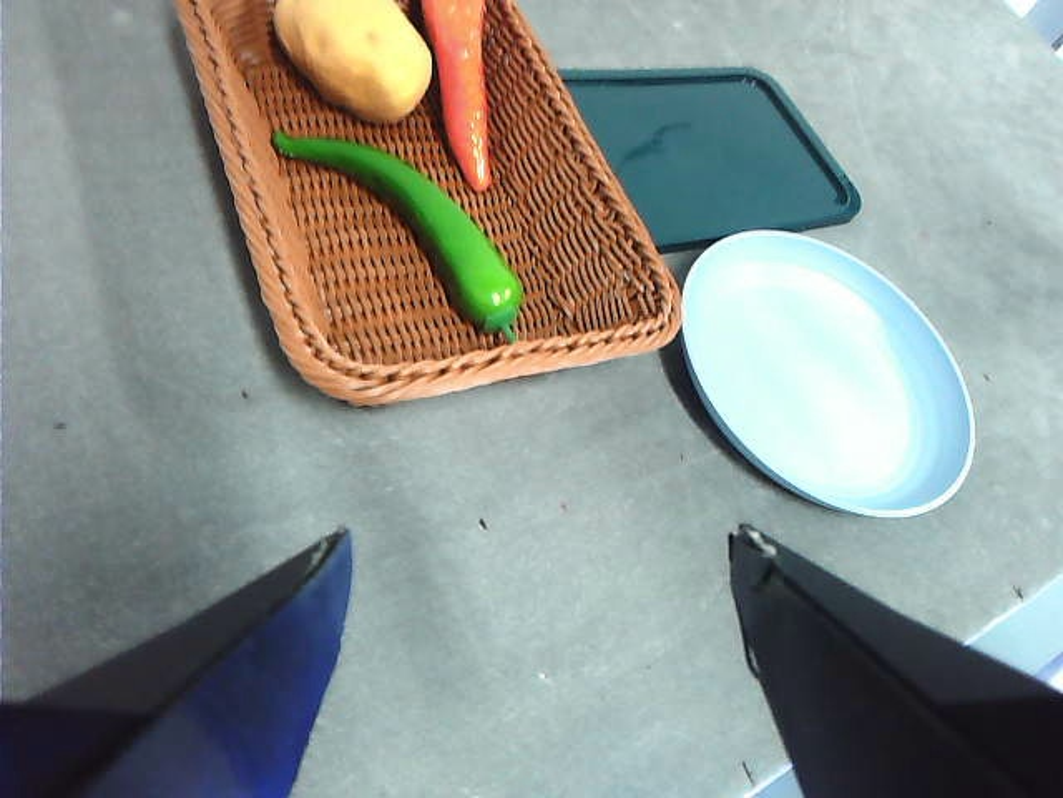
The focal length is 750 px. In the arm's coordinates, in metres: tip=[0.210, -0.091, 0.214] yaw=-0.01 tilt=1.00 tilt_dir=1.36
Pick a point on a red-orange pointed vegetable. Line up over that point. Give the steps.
Red-orange pointed vegetable: pixel (462, 82)
Going straight down, the gripper lands at: (389, 778)
Gap right in the picture ~ -0.006 m (as if seen from straight overhead; perspective puts the point's pixel right of the landing spot)
Gap up in the picture ~ 0.343 m
Picture right, in the arm's axes = (cos(yaw), sin(yaw)) = (cos(-0.01), sin(-0.01)) = (1.000, -0.010)
Picture up, in the arm's axes = (-sin(yaw), cos(yaw)) = (0.010, 1.000)
Move = gap right * picture right + gap up * picture up = -0.006 * (1.000, -0.010) + 0.343 * (0.010, 1.000) = (-0.003, 0.343) m
Goal = tip + move = (0.210, -0.091) + (-0.003, 0.343) = (0.207, 0.252) m
Distance to move = sqrt((-0.003)**2 + 0.343**2) = 0.343 m
Lined up already (within 0.02 m)? 0.343 >= 0.02, so no
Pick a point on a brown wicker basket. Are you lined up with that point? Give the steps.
Brown wicker basket: pixel (623, 310)
Going straight down, the gripper lands at: (389, 778)
Gap right in the picture ~ 0.089 m
Gap up in the picture ~ 0.213 m
Picture right, in the arm's axes = (cos(yaw), sin(yaw)) = (cos(-0.01), sin(-0.01)) = (1.000, -0.010)
Picture up, in the arm's axes = (-sin(yaw), cos(yaw)) = (0.010, 1.000)
Move = gap right * picture right + gap up * picture up = 0.089 * (1.000, -0.010) + 0.213 * (0.010, 1.000) = (0.091, 0.212) m
Goal = tip + move = (0.210, -0.091) + (0.091, 0.212) = (0.301, 0.121) m
Distance to move = sqrt(0.091**2 + 0.212**2) = 0.231 m
Lined up (within 0.02 m)? 0.231 >= 0.02, so no
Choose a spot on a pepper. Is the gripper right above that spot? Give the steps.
Pepper: pixel (414, 215)
Going straight down, the gripper lands at: (389, 778)
Gap right in the picture ~ -0.023 m (as if seen from straight overhead; perspective puts the point's pixel right of the landing spot)
Gap up in the picture ~ 0.252 m
Picture right, in the arm's axes = (cos(yaw), sin(yaw)) = (cos(-0.01), sin(-0.01)) = (1.000, -0.010)
Picture up, in the arm's axes = (-sin(yaw), cos(yaw)) = (0.010, 1.000)
Move = gap right * picture right + gap up * picture up = -0.023 * (1.000, -0.010) + 0.252 * (0.010, 1.000) = (-0.020, 0.252) m
Goal = tip + move = (0.210, -0.091) + (-0.020, 0.252) = (0.190, 0.161) m
Distance to move = sqrt((-0.020)**2 + 0.252**2) = 0.253 m
Lined up (within 0.02 m)? 0.253 >= 0.02, so no
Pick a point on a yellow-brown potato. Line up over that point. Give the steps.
Yellow-brown potato: pixel (351, 54)
Going straight down, the gripper lands at: (389, 778)
Gap right in the picture ~ -0.066 m
Gap up in the picture ~ 0.324 m
Picture right, in the arm's axes = (cos(yaw), sin(yaw)) = (cos(-0.01), sin(-0.01)) = (1.000, -0.010)
Picture up, in the arm's axes = (-sin(yaw), cos(yaw)) = (0.010, 1.000)
Move = gap right * picture right + gap up * picture up = -0.066 * (1.000, -0.010) + 0.324 * (0.010, 1.000) = (-0.063, 0.325) m
Goal = tip + move = (0.210, -0.091) + (-0.063, 0.325) = (0.147, 0.234) m
Distance to move = sqrt((-0.063)**2 + 0.325**2) = 0.331 m
Lined up already (within 0.02 m)? 0.331 >= 0.02, so no
